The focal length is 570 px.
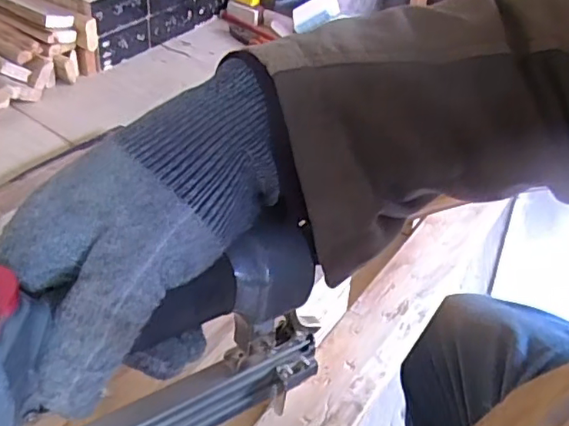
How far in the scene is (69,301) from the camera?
0.698 ft

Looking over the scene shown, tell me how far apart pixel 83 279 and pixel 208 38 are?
0.846 metres

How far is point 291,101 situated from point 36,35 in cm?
67.8

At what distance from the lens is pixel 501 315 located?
69.2 centimetres

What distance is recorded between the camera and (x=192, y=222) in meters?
0.216

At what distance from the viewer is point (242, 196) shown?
0.236m

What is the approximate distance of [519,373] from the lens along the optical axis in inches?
24.20

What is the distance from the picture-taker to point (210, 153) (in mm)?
223

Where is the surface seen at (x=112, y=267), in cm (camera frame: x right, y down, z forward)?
(-6.3, 2.0, 20.9)

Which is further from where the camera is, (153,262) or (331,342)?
(331,342)

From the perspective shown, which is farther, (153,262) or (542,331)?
(542,331)

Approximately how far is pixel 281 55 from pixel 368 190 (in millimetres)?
74

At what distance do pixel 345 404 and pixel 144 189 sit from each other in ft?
1.078

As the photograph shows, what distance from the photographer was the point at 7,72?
0.754m

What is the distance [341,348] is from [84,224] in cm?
35.0

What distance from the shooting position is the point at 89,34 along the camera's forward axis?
820 millimetres

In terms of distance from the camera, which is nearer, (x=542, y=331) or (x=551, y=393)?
(x=551, y=393)

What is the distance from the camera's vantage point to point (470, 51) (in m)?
0.267

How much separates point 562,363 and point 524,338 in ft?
0.170

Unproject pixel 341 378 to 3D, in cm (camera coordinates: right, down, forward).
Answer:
(4.7, 13.9, 49.7)

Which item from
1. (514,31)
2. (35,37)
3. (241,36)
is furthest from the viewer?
(241,36)

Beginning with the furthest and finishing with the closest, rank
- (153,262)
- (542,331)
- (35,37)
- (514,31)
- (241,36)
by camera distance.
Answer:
(241,36) → (35,37) → (542,331) → (514,31) → (153,262)

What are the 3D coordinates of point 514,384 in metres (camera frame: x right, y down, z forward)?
(0.234, 0.174, 0.607)
